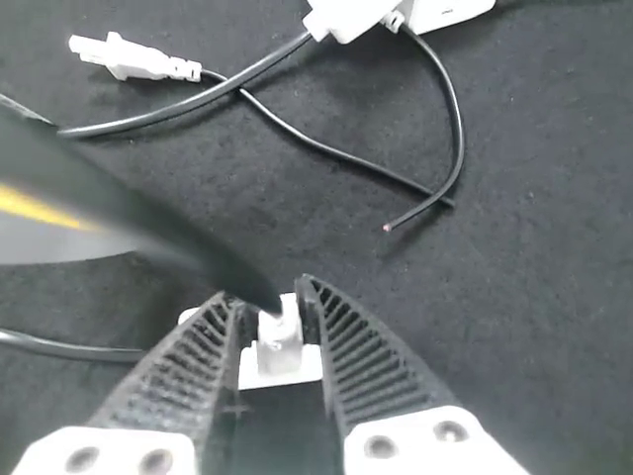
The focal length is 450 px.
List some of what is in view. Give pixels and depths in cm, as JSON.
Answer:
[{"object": "small white two-prong plug", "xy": [143, 61], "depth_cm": 19.5}]

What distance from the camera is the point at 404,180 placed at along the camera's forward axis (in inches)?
7.42

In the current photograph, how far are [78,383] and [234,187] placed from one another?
0.306ft

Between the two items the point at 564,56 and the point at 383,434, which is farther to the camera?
the point at 564,56

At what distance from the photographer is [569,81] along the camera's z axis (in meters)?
0.21

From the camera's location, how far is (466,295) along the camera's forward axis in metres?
0.17

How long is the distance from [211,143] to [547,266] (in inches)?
5.82

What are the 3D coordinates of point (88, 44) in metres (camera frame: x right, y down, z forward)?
(-0.094, -0.079, 0.191)

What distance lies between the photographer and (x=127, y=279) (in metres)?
0.18

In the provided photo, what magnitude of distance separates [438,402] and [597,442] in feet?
0.37

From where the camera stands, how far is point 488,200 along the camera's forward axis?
0.19 metres

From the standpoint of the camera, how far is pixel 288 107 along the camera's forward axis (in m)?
0.20

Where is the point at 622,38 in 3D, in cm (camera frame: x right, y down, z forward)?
(15.3, -9.5, 22.0)

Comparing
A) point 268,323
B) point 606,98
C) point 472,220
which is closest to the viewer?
point 268,323

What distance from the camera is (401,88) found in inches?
8.15

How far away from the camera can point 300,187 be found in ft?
0.62

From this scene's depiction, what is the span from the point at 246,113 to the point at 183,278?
79 mm

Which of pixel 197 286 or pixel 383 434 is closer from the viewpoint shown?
pixel 383 434
